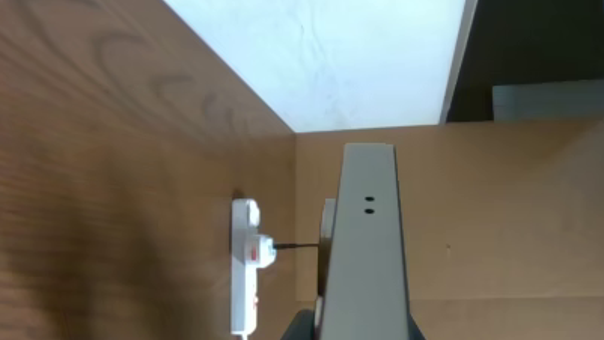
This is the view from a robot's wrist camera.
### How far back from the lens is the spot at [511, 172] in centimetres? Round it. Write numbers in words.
One hundred eight centimetres.

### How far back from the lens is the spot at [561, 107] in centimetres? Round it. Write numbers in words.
One hundred ten centimetres.

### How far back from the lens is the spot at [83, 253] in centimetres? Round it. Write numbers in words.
Forty-three centimetres.

